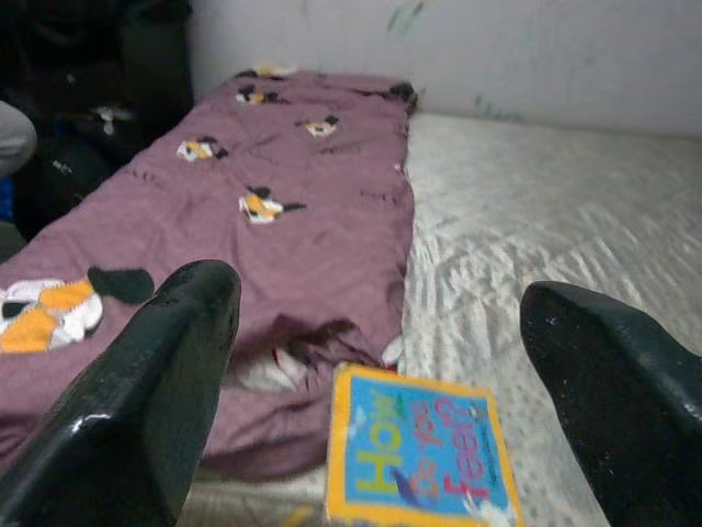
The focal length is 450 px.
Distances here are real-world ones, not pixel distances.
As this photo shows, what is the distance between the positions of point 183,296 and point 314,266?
600mm

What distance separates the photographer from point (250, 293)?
0.62 meters

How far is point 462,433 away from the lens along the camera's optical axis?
0.47 meters

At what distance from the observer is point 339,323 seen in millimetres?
504

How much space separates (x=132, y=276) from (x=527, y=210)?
2.472 feet

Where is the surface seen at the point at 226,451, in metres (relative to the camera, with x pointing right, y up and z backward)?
(-0.114, -0.168, -0.400)

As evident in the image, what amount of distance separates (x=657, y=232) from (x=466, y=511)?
772 millimetres

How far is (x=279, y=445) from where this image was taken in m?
0.42

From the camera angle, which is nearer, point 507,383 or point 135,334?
point 135,334

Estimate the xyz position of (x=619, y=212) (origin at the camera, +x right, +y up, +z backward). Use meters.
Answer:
(0.574, 0.111, -0.967)

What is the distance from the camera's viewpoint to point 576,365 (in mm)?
80

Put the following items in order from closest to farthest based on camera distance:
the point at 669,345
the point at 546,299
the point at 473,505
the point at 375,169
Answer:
the point at 669,345 < the point at 546,299 < the point at 473,505 < the point at 375,169

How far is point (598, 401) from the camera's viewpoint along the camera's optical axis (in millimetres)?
73

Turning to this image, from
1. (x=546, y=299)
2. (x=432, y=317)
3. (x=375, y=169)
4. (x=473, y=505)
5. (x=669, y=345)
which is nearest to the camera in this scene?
(x=669, y=345)

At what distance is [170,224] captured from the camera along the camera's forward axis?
75.0cm

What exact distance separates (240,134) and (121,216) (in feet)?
1.42

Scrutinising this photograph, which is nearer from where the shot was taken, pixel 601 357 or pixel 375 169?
pixel 601 357

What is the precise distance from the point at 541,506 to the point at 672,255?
63.0cm

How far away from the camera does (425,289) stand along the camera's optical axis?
692mm

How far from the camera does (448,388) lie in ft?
1.68

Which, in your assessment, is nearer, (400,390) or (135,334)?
(135,334)

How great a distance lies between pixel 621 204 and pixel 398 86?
0.71 meters

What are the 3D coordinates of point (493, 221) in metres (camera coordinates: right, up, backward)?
(0.276, 0.084, -0.890)
